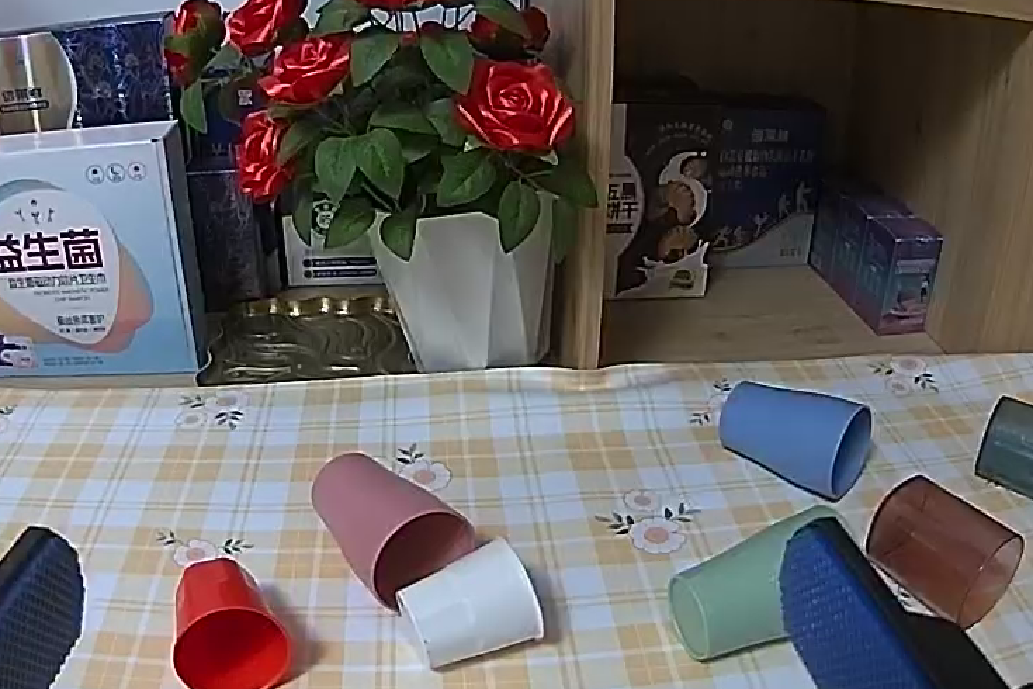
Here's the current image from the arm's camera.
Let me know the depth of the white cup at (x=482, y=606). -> It's roughly 0.442 m from the lens.
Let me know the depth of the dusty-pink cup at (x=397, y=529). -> It's roughly 0.473 m from the lens.
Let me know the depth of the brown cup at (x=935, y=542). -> It's roughly 0.451 m from the lens.
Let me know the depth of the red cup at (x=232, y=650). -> It's roughly 0.458 m from the lens.
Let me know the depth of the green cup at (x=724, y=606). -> It's roughly 0.431 m from the lens.
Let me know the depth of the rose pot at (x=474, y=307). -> It's roughly 0.714 m from the lens.
